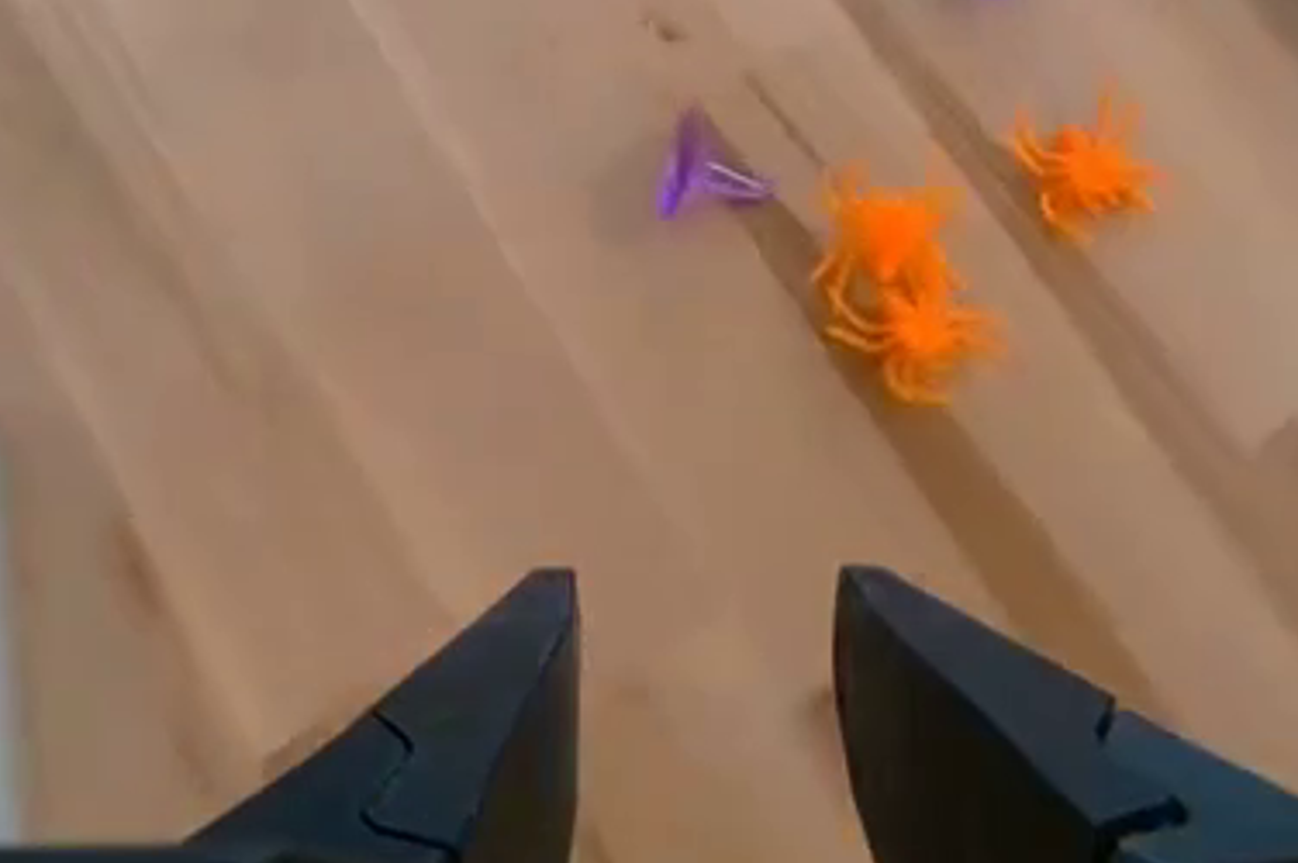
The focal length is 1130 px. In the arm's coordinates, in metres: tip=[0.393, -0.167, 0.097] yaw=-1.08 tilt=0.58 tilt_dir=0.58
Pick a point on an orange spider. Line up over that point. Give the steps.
Orange spider: at (888, 219)
Where the gripper would land: (705, 642)
Gap right in the picture ~ 0.038 m
Gap up in the picture ~ 0.082 m
Picture right, in the arm's axes = (cos(yaw), sin(yaw)) = (cos(-1.08), sin(-1.08)) = (0.471, -0.882)
Picture up, in the arm's axes = (-sin(yaw), cos(yaw)) = (0.882, 0.471)
Move = gap right * picture right + gap up * picture up = 0.038 * (0.471, -0.882) + 0.082 * (0.882, 0.471) = (0.090, 0.005) m
Target = tip + move = (0.393, -0.167) + (0.090, 0.005) = (0.483, -0.162) m
Length of the move = sqrt(0.090**2 + 0.005**2) = 0.090 m
Lined up before the move (within 0.02 m)? 0.090 >= 0.02, so no
